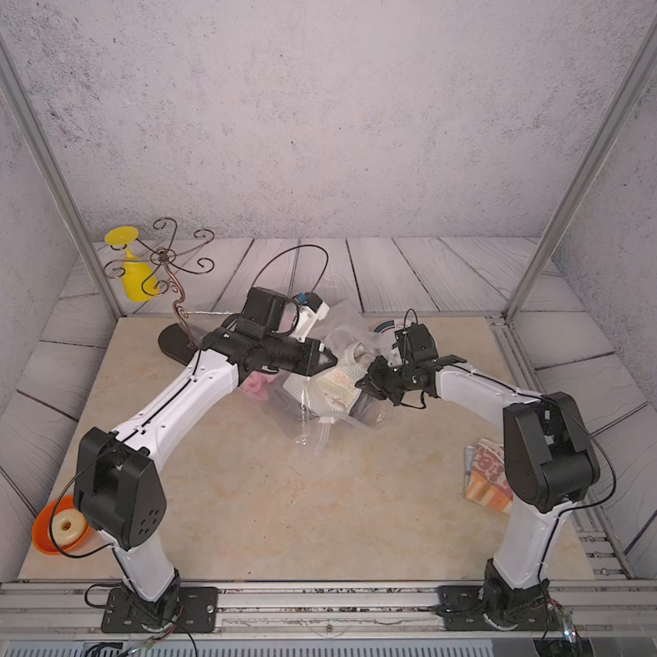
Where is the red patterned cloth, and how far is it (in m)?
(485, 483), 0.872 m
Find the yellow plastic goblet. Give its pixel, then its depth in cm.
(140, 282), 85.0 cm
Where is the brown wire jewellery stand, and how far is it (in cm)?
(159, 281), 85.7 cm
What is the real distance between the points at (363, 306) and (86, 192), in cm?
79.3
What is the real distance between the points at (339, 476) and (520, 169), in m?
0.808
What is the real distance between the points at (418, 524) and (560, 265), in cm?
73.6
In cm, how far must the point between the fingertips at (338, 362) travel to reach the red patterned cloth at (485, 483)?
41.9
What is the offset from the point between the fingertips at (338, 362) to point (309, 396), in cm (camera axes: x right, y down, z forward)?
-5.3, 7.0, 4.0
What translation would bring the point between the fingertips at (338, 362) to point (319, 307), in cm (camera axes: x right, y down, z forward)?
-3.9, -10.1, -4.7
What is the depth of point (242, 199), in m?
1.003
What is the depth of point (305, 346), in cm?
71.6
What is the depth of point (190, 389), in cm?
53.4
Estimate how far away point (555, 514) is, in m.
0.542
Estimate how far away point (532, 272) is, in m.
1.125
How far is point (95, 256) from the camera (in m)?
1.097
